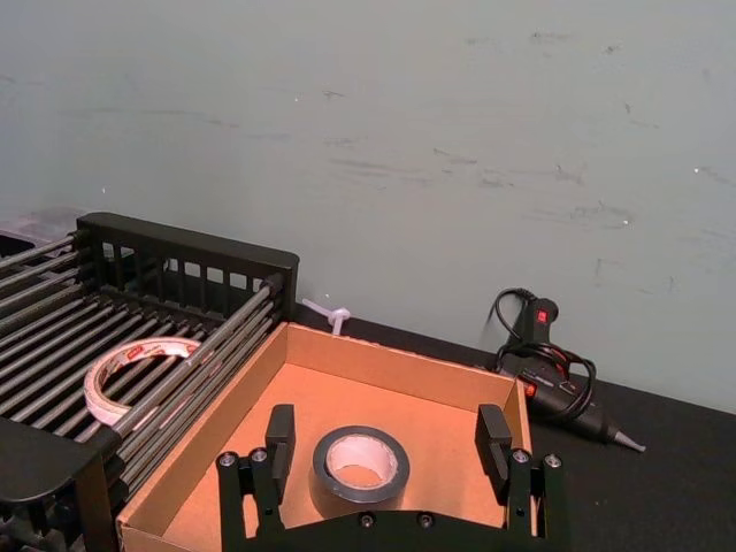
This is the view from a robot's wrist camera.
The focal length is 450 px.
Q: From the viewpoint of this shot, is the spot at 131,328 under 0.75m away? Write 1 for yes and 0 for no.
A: 1
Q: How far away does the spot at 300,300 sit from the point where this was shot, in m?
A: 0.506m
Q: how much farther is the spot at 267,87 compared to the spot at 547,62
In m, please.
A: 0.070m
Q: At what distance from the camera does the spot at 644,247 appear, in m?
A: 0.391m
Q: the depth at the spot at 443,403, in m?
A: 0.372m
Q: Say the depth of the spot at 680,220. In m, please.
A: 0.375m
